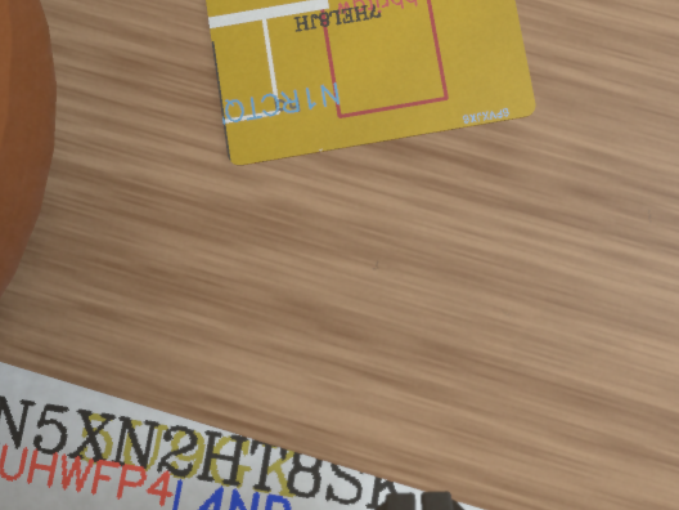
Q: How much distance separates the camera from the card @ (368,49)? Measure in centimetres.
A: Its depth is about 17.3 cm.
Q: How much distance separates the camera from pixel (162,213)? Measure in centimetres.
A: Its depth is about 17.7 cm.
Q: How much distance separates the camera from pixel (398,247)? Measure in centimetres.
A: Its depth is about 16.8 cm.
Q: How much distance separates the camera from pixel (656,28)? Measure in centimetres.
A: Its depth is about 16.4 cm.
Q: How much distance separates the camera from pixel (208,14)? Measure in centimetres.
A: Its depth is about 17.9 cm.
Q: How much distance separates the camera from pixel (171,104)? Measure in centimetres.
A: Its depth is about 17.9 cm.
